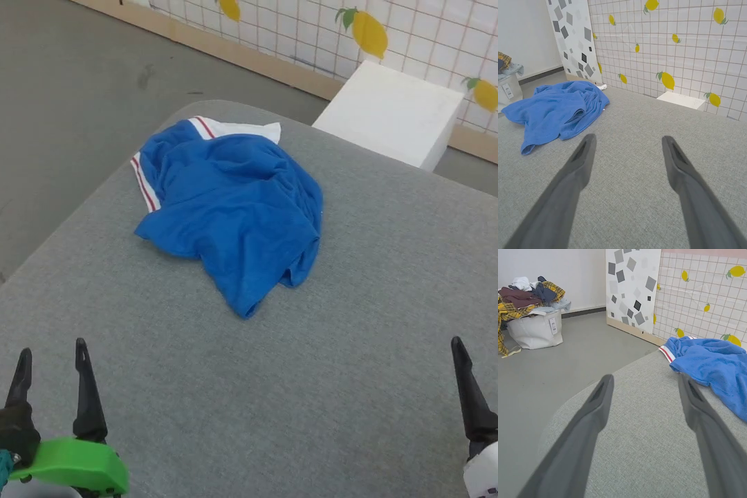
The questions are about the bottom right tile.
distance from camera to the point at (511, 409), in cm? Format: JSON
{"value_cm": 85.5}
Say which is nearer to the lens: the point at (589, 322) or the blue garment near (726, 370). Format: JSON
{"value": "blue garment near (726, 370)"}
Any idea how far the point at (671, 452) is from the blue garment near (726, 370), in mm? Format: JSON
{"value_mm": 191}
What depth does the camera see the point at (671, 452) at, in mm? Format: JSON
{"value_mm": 221}
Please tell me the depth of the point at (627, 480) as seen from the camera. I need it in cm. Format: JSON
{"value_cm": 19.9}
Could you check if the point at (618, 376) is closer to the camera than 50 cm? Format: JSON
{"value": true}
